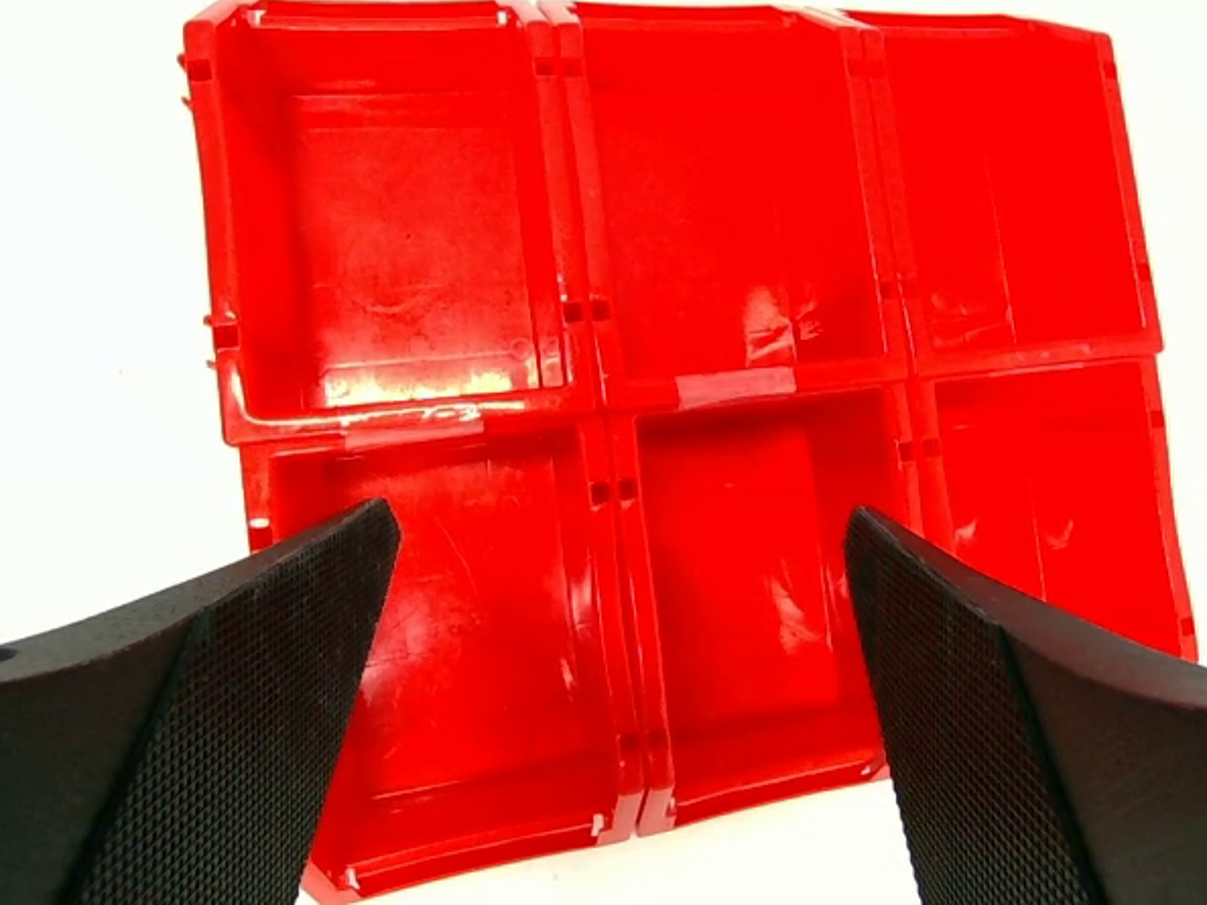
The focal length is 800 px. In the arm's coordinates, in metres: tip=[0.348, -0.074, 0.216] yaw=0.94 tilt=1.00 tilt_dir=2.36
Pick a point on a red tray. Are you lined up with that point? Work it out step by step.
Red tray: at (590, 367)
Going straight down, the gripper lands at: (528, 506)
Offset right in the picture ≈ 0.014 m
Offset up in the picture ≈ 0.049 m
Picture right, in the arm's axes = (cos(yaw), sin(yaw)) = (cos(0.94), sin(0.94)) = (0.590, 0.808)
Picture up, in the arm's axes = (-sin(yaw), cos(yaw)) = (-0.808, 0.590)
Move = offset right × picture right + offset up × picture up = 0.014 × (0.590, 0.808) + 0.049 × (-0.808, 0.590) = (-0.031, 0.040) m
Goal = tip + move = (0.348, -0.074) + (-0.031, 0.040) = (0.317, -0.034) m
Length of the move = √((-0.031)² + 0.040²) = 0.051 m
Lined up (within 0.02 m)? 0.051 ≥ 0.02, so no
